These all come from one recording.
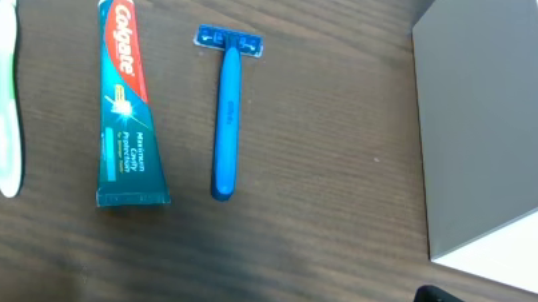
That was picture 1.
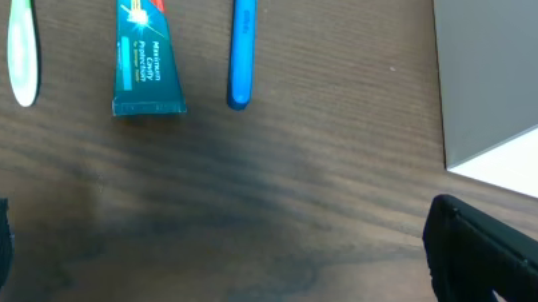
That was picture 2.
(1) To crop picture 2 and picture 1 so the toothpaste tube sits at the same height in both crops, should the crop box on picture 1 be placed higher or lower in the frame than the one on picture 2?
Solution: Lower
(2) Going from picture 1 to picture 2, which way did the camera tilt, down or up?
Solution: Down
